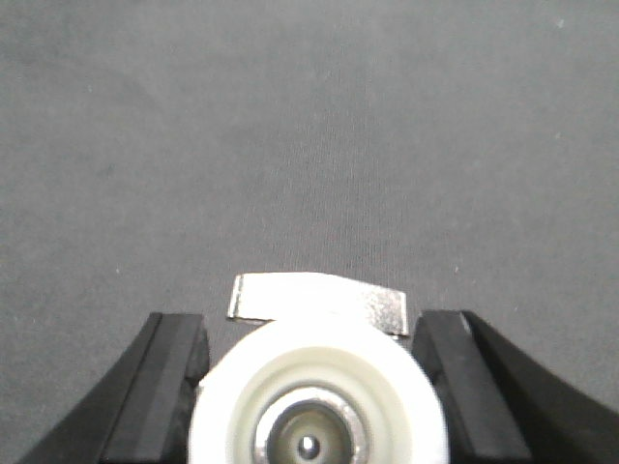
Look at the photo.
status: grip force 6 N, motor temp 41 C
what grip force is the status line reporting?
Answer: The grip force is 6 N.
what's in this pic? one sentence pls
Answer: Two black gripper fingers sit either side of a round whitish object with a metallic ring at its centre, with a shiny silver strip just beyond it on a dark grey speckled surface.
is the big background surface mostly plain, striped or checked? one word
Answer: Plain
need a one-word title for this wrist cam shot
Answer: Gripper
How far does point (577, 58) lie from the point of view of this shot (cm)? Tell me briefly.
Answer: 56.8 cm.
